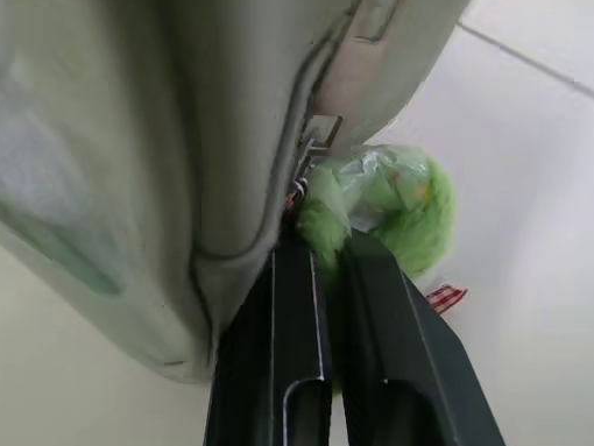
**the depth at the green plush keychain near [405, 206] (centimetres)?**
9.8

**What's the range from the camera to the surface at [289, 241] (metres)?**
0.075

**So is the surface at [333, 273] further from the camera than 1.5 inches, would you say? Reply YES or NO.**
YES.

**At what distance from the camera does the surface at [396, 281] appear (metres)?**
0.069

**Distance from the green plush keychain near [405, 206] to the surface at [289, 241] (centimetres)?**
3.4

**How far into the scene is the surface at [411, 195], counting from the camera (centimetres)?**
9.8

